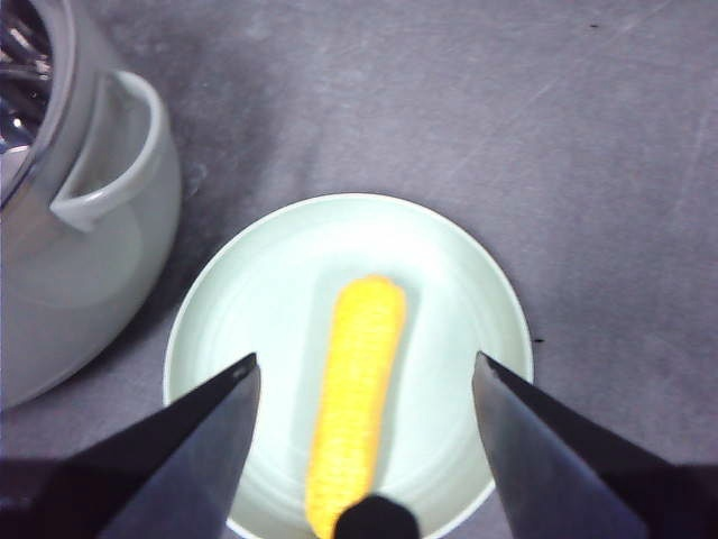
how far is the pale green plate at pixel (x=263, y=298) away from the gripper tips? 7.5 in
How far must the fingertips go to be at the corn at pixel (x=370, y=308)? 5.5 in
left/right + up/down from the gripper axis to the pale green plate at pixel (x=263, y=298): 2.5 in left and 2.3 in down
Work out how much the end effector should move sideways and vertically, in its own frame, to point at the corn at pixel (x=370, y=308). 0.1 in right and 1.8 in down
